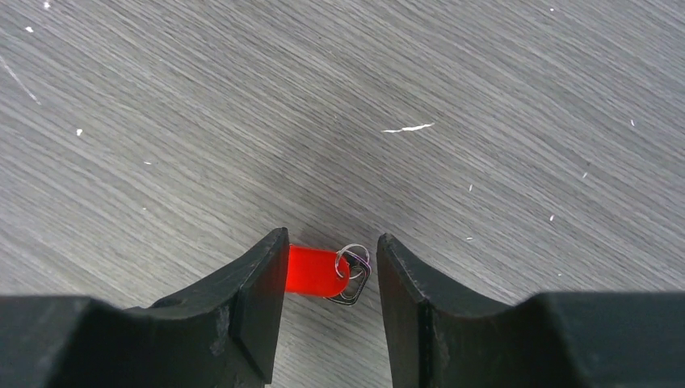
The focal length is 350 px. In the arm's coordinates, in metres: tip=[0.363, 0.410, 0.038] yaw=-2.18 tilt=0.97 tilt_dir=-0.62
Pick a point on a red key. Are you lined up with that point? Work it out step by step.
Red key: at (315, 280)
Where the gripper would land if lowered vertically: (331, 239)
Gap right in the picture ≈ -0.007 m
Gap up in the picture ≈ -0.020 m
Picture right, in the arm's axes = (cos(yaw), sin(yaw)) = (cos(-2.18), sin(-2.18)) = (-0.572, -0.820)
Picture up, in the arm's axes = (-sin(yaw), cos(yaw)) = (0.820, -0.572)
Move = gap right × picture right + gap up × picture up = -0.007 × (-0.572, -0.820) + (-0.020) × (0.820, -0.572) = (-0.012, 0.017) m
Goal = tip + move = (0.363, 0.410) + (-0.012, 0.017) = (0.351, 0.427) m
Length of the move = √((-0.012)² + 0.017²) = 0.021 m
Lined up (within 0.02 m)? 0.021 ≥ 0.02, so no
